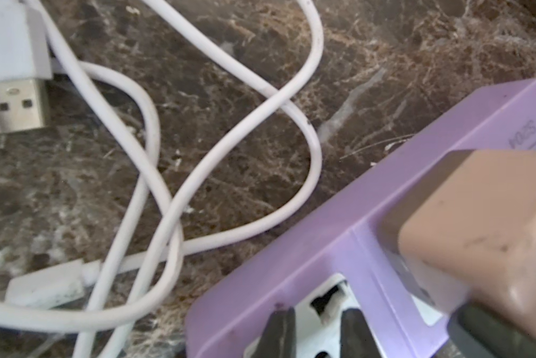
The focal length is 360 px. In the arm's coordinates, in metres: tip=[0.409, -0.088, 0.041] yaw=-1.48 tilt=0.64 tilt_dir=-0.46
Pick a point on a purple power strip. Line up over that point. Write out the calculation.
Purple power strip: at (304, 250)
Going straight down, the gripper lands at: (306, 319)
Gap right in the picture ≈ 0.002 m
Gap up in the picture ≈ 0.016 m
Picture right, in the arm's axes = (cos(yaw), sin(yaw)) = (cos(-1.48), sin(-1.48)) = (0.091, -0.996)
Picture up, in the arm's axes = (-sin(yaw), cos(yaw)) = (0.996, 0.091)
Move = gap right × picture right + gap up × picture up = 0.002 × (0.091, -0.996) + 0.016 × (0.996, 0.091) = (0.016, -0.001) m
Goal = tip + move = (0.409, -0.088) + (0.016, -0.001) = (0.425, -0.089) m
Length of the move = √(0.016² + (-0.001)²) = 0.016 m
Lined up before the move (within 0.02 m)? 0.016 < 0.02, so yes
